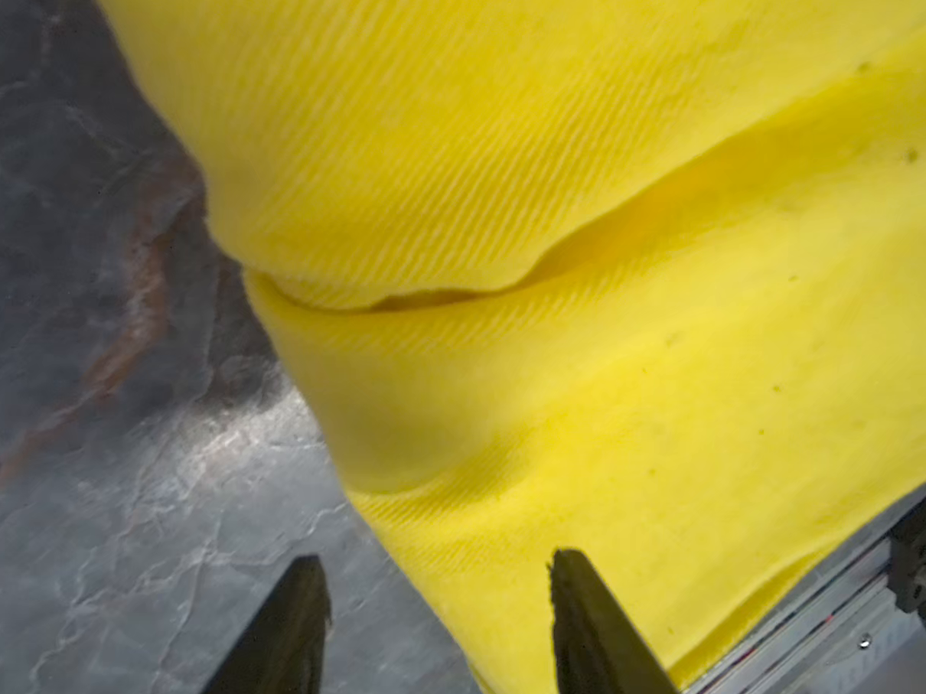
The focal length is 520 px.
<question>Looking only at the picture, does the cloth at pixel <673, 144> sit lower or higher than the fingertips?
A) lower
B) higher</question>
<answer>B)</answer>
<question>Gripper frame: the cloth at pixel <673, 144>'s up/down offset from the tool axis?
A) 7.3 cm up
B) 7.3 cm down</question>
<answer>A)</answer>
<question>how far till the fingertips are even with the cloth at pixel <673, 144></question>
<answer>1.2 cm</answer>
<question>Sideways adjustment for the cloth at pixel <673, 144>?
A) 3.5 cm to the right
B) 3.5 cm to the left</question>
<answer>A)</answer>
